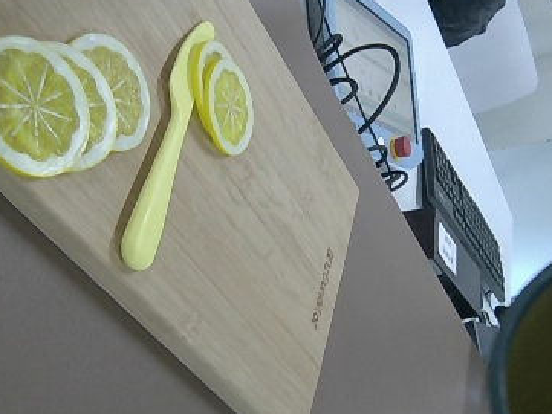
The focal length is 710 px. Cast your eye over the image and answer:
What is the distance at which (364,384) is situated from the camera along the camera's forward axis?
605mm

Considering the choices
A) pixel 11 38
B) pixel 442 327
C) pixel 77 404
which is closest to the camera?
pixel 11 38

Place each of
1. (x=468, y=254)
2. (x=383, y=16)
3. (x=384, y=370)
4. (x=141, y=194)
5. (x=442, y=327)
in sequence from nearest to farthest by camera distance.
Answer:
(x=141, y=194) < (x=384, y=370) < (x=442, y=327) < (x=383, y=16) < (x=468, y=254)

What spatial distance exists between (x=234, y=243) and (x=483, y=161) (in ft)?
3.99

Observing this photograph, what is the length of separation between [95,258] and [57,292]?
23 millimetres

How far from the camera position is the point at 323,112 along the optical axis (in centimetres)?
60.4

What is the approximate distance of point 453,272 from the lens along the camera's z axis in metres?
1.01

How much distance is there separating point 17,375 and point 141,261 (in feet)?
0.25

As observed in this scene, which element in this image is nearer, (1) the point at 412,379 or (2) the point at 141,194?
(2) the point at 141,194

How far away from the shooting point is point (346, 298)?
0.60 meters

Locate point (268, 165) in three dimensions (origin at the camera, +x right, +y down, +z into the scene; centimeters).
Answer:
(-0.5, -2.8, 48.4)

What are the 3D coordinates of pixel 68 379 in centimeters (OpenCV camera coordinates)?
(-9.5, 7.9, 33.1)

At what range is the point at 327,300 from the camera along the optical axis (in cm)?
53.1

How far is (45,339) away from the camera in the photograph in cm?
32.3

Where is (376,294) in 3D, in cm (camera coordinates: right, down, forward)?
(9.4, 8.1, 65.5)

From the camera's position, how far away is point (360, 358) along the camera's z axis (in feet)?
1.98

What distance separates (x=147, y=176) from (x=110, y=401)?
114 millimetres

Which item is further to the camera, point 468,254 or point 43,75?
point 468,254

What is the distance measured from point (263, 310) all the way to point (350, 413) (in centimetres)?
17.3

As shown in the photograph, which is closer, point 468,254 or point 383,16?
point 383,16

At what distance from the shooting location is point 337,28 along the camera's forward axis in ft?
2.77

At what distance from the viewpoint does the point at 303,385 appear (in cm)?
48.2

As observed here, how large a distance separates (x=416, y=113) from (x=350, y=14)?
0.728 ft
